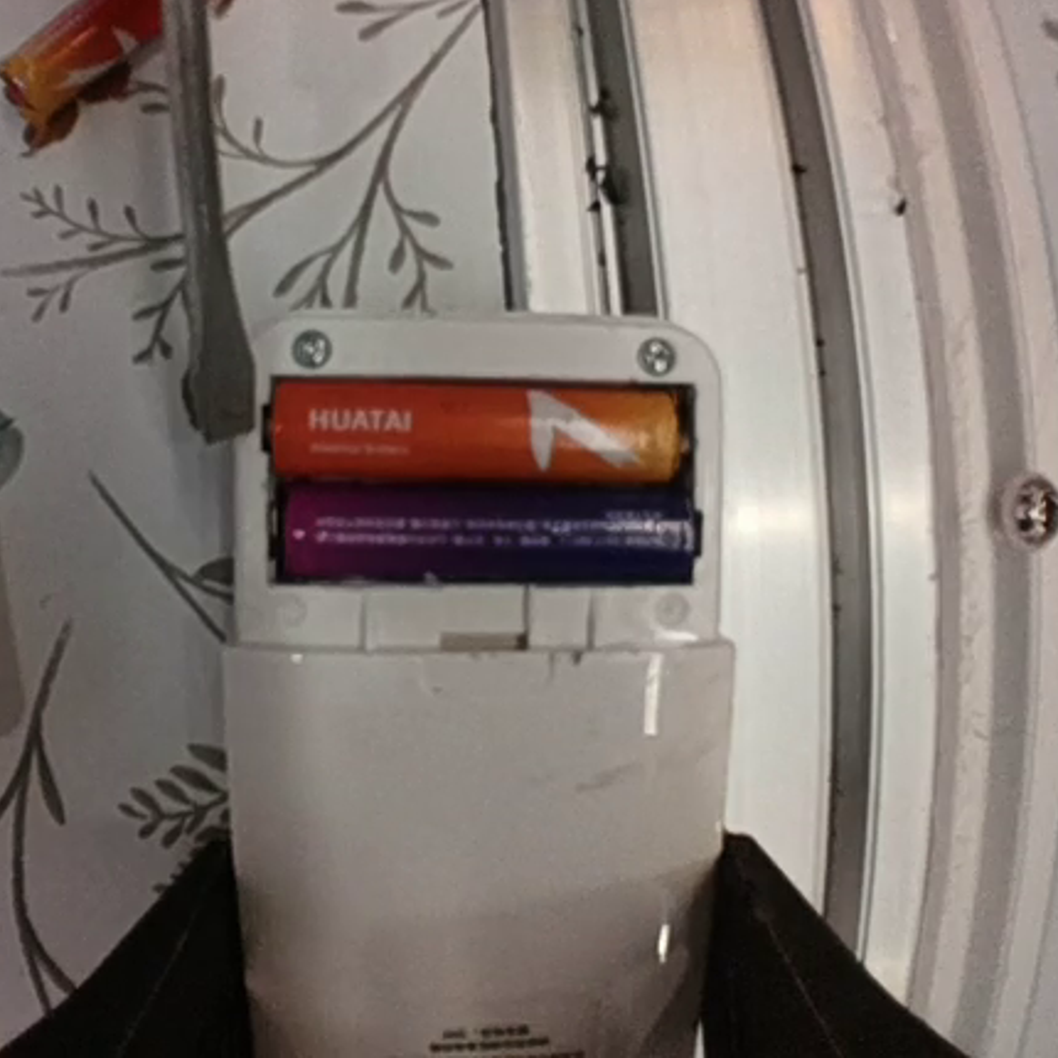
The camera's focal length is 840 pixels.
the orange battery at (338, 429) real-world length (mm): 43
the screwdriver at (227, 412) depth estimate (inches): 3.3
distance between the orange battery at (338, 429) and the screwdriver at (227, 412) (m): 0.012
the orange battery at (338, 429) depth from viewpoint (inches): 3.3
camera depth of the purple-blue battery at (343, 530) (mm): 83
